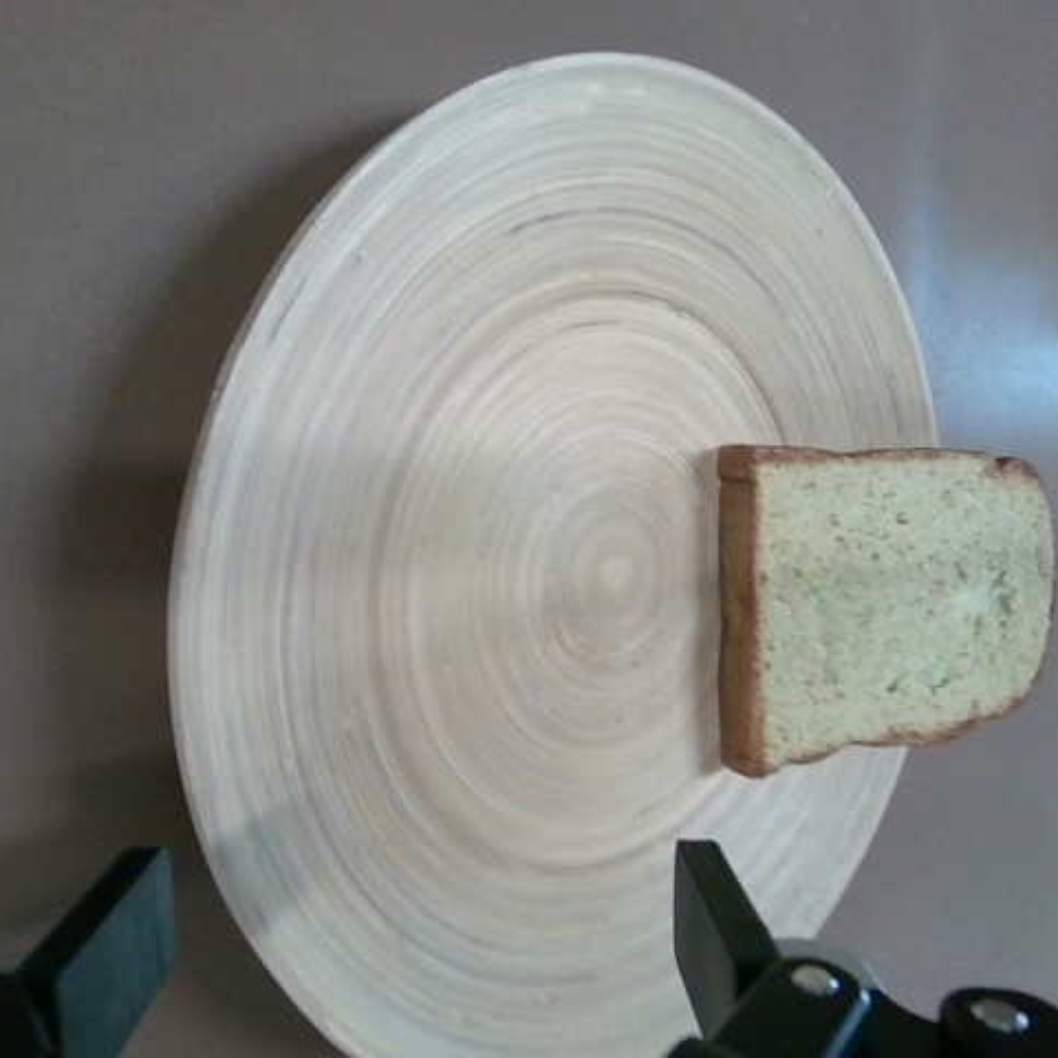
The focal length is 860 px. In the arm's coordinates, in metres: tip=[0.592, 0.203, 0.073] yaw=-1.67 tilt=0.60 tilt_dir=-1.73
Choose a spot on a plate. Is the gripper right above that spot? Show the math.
Plate: pixel (594, 276)
Spot straight below the gripper: (317, 775)
Offset right in the image ≈ 0.099 m
Offset up in the image ≈ 0.127 m
Image right, in the arm's axes = (cos(yaw), sin(yaw)) = (cos(-1.67), sin(-1.67)) = (-0.099, -0.995)
Image up, in the arm's axes = (-sin(yaw), cos(yaw)) = (0.995, -0.099)
Move = offset right * image right + offset up * image up = 0.099 * (-0.099, -0.995) + 0.127 * (0.995, -0.099) = (0.117, -0.111) m
Target = tip + move = (0.592, 0.203) + (0.117, -0.111) = (0.709, 0.092) m
Length of the move = sqrt(0.117^2 + (-0.111)^2) = 0.161 m
Lined up (within 0.02 m)? 0.161 >= 0.02, so no
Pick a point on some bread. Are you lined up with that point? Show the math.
Bread: pixel (887, 578)
Spot straight below the gripper: (317, 775)
Offset right in the image ≈ 0.217 m
Offset up in the image ≈ 0.027 m
Image right, in the arm's axes = (cos(yaw), sin(yaw)) = (cos(-1.67), sin(-1.67)) = (-0.099, -0.995)
Image up, in the arm's axes = (-sin(yaw), cos(yaw)) = (0.995, -0.099)
Move = offset right * image right + offset up * image up = 0.217 * (-0.099, -0.995) + 0.027 * (0.995, -0.099) = (0.005, -0.219) m
Target = tip + move = (0.592, 0.203) + (0.005, -0.219) = (0.597, -0.016) m
Length of the move = sqrt(0.005^2 + (-0.219)^2) = 0.219 m
Lined up (within 0.02 m)? 0.219 >= 0.02, so no
